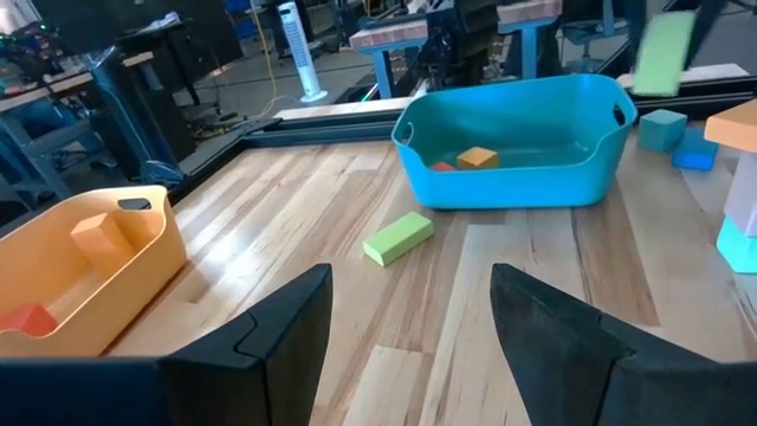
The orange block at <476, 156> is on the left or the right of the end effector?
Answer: Right.
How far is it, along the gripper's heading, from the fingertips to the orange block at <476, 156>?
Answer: 30.2 cm.
